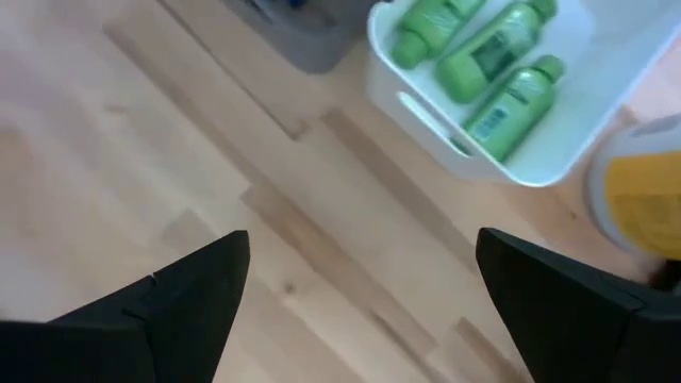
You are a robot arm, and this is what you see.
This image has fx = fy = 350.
gripper translation to the white plastic bin seen at (611, 36): 0.200 metres to the right, then 0.073 metres up, then 0.196 metres forward
claw tip to the green bottle seen at (507, 38) distance: 0.213 metres
